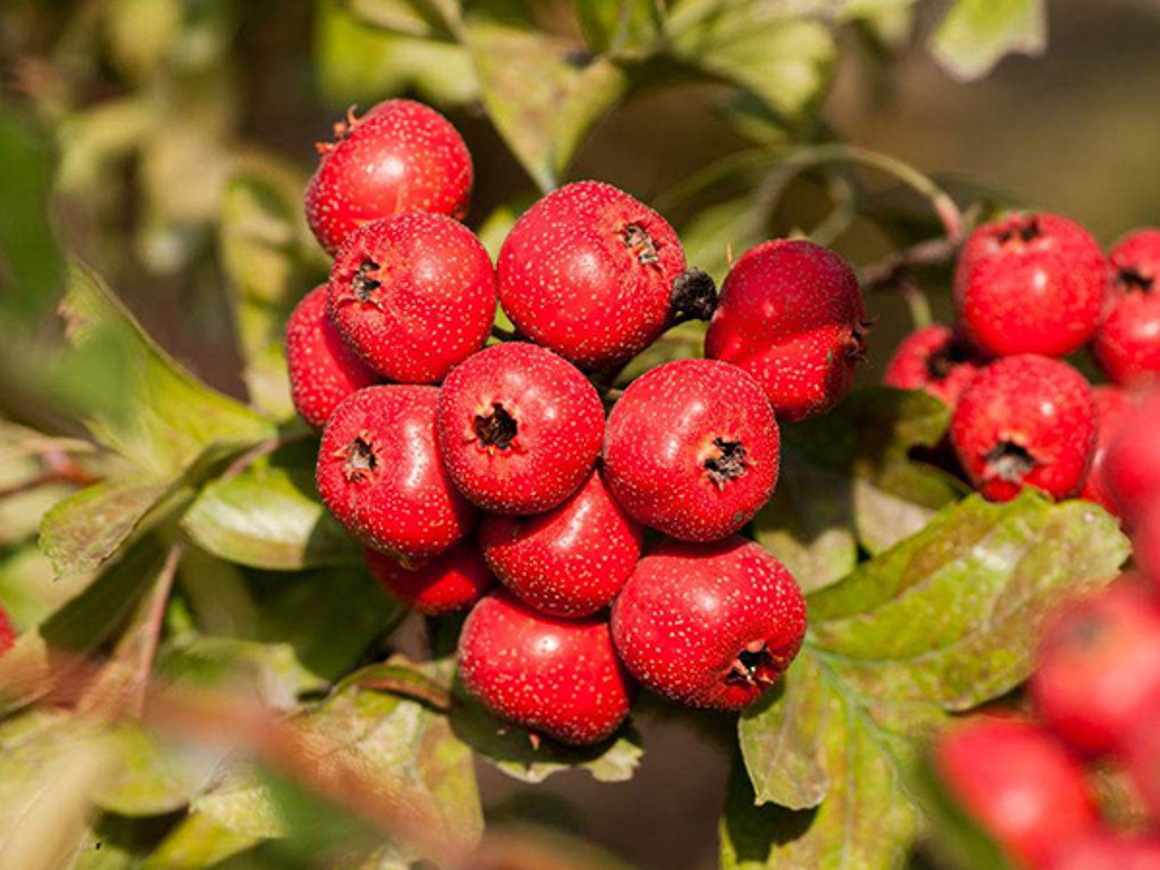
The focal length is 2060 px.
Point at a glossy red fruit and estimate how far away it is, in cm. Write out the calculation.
Location: (710, 621)
Edge pixels: (613, 625), (805, 619)
Size in pixels = √((805 − 613)² + (625 − 619)²) = 192 px
True size ≈ 1.8 cm
Distance from the camera = focal length × true size ÷ size in pixels = 2060 × 1.8 ÷ 192 = 19.3 cm
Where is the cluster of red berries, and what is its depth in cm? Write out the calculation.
Location: (548, 437)
Edge pixels: (339, 130), (762, 687)
Size in pixels = √((762 − 339)² + (687 − 130)²) = 699 px
True size ≈ 6.7 cm
Distance from the camera = focal length × true size ÷ size in pixels = 2060 × 6.7 ÷ 699 = 19.7 cm
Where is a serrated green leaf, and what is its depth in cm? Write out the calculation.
Location: (151, 389)
Edge pixels: (66, 294), (203, 447)
Size in pixels = √((203 − 66)² + (447 − 294)²) = 205 px
True size ≈ 2.3 cm
Distance from the camera = focal length × true size ÷ size in pixels = 2060 × 2.3 ÷ 205 = 23.1 cm
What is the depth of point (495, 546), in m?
0.197
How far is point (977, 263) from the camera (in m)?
0.225
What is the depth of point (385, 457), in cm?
19.5
